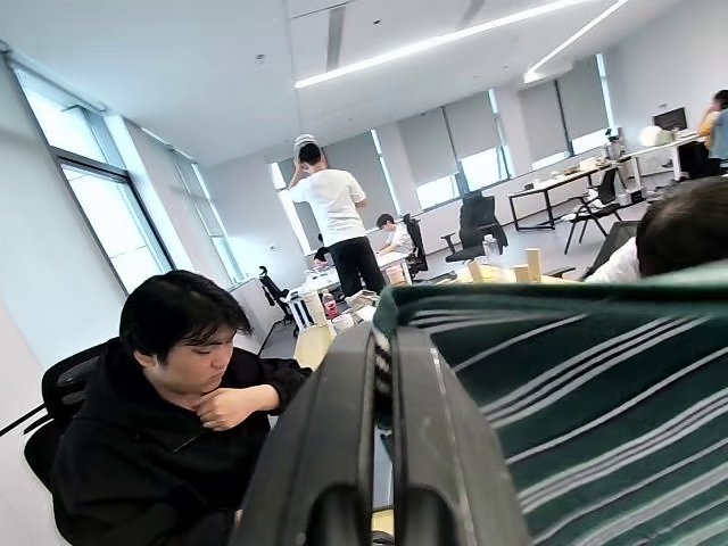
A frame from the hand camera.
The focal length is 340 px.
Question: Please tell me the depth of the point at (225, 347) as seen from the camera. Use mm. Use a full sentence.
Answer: The point at (225, 347) lies at roughly 684 millimetres from the camera.

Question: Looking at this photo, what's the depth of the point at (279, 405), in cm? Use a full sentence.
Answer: The point at (279, 405) is at a depth of 88.6 centimetres.

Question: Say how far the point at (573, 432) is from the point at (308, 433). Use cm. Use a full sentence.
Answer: distance from the point at (573, 432) to the point at (308, 433) is roughly 12.3 centimetres

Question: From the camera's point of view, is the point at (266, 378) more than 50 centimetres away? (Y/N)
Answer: Y

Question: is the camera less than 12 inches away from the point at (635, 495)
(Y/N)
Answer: Y

